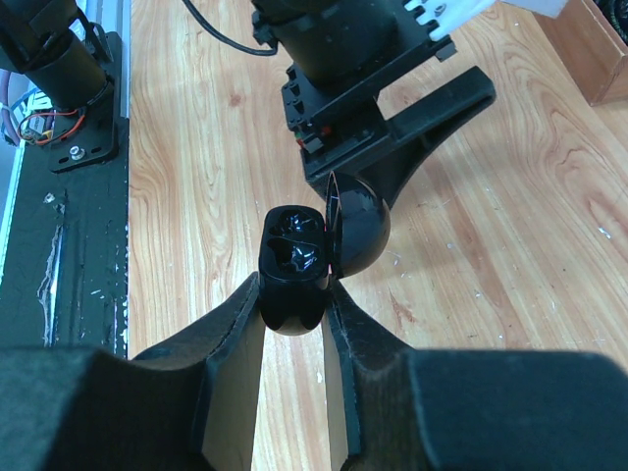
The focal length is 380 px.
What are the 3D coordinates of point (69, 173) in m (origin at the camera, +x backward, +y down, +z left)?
(-0.375, -0.059, 0.240)

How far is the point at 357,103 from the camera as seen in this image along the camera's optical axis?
19.5cm

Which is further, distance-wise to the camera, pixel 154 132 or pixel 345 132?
pixel 154 132

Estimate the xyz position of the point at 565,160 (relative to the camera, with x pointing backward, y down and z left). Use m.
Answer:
(-0.289, -0.055, -0.195)

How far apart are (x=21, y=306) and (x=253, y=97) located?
0.910ft

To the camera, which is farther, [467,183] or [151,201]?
[151,201]

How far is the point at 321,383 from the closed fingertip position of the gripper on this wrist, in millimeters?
129

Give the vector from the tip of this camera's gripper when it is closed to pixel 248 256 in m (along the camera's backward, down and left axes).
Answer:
(-0.152, -0.001, 0.043)

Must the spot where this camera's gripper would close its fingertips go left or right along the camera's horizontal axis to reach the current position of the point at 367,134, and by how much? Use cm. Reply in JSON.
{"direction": "right", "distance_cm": 3.5}

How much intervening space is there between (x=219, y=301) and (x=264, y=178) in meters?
0.113

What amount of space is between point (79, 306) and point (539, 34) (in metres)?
0.469

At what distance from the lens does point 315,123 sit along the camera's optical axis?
0.654ft

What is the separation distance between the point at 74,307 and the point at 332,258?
0.945 feet

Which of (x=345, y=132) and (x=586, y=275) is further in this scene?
(x=586, y=275)

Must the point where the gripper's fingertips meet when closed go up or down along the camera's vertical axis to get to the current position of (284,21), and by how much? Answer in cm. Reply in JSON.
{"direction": "up", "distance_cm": 11.9}

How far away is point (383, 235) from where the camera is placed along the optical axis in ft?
0.346

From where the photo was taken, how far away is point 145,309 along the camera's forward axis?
0.974 feet

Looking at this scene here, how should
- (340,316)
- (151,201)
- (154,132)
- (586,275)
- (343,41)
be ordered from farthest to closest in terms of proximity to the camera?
(154,132)
(151,201)
(586,275)
(343,41)
(340,316)

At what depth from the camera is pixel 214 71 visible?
410 mm

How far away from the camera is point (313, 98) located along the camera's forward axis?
8.07 inches

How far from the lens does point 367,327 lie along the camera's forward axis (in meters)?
0.093

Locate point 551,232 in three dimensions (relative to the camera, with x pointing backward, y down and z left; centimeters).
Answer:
(-26.6, -0.1, -17.0)

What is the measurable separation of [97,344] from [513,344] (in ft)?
0.974

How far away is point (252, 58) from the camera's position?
40.7 cm

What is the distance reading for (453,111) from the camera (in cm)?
17.9

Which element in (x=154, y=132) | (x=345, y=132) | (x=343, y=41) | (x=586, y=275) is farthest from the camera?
(x=154, y=132)

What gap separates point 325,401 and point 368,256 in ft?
0.572
